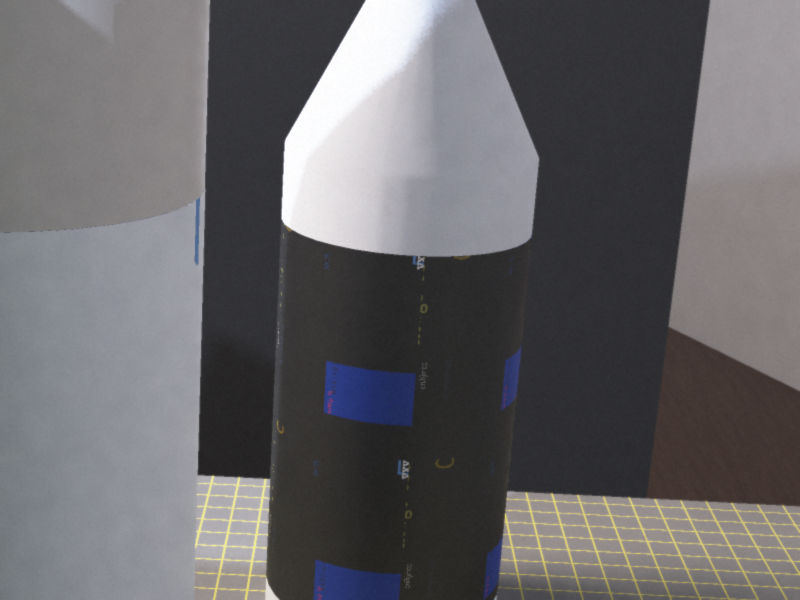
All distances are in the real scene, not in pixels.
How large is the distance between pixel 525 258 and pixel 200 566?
0.149 meters

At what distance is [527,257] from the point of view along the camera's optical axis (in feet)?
1.217

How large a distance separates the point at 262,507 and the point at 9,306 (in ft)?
0.854

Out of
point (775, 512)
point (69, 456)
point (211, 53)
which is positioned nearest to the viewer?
point (69, 456)

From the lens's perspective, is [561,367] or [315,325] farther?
[561,367]

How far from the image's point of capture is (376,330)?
0.353 metres

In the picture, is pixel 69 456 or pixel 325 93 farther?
pixel 325 93

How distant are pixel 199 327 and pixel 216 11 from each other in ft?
1.728

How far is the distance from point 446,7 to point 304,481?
0.417 ft

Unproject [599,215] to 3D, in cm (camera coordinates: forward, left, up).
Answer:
(80.5, -11.3, 4.8)

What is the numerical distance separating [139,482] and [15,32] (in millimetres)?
83

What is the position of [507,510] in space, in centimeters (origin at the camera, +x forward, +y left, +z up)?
(49.1, -3.7, -7.3)

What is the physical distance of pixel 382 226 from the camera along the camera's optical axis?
1.132ft

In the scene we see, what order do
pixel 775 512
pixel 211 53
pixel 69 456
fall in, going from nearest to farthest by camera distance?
1. pixel 69 456
2. pixel 775 512
3. pixel 211 53

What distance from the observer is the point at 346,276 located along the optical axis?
0.352 m

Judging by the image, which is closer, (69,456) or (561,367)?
(69,456)

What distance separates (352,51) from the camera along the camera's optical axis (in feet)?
1.161

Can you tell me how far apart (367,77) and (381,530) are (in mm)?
116

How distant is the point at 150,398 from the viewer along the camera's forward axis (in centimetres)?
25.2

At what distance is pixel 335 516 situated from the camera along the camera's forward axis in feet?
1.214

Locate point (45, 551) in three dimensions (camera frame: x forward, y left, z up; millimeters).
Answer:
(245, 61, -43)

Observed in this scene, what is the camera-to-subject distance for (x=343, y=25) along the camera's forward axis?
77.1 centimetres

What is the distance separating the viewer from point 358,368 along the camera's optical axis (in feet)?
1.171
